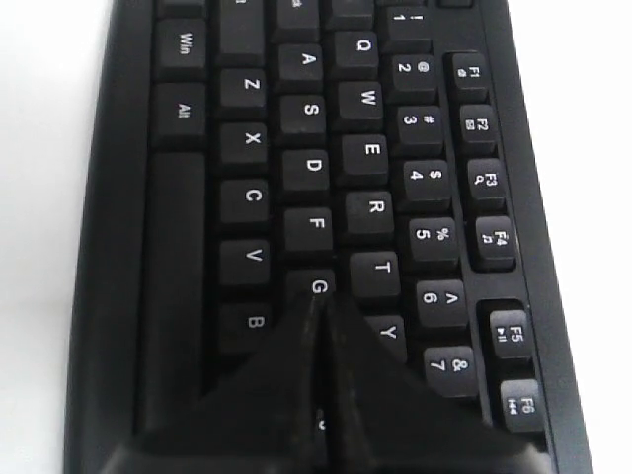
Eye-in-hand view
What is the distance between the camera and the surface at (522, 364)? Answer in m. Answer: Approx. 0.14 m
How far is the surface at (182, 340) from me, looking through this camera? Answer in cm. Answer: Approx. 14 cm
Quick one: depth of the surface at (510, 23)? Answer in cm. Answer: Approx. 17 cm
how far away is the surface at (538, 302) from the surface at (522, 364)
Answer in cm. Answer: Approx. 2 cm
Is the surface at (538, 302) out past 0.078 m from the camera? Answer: Yes
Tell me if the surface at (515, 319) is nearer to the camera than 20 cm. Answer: Yes
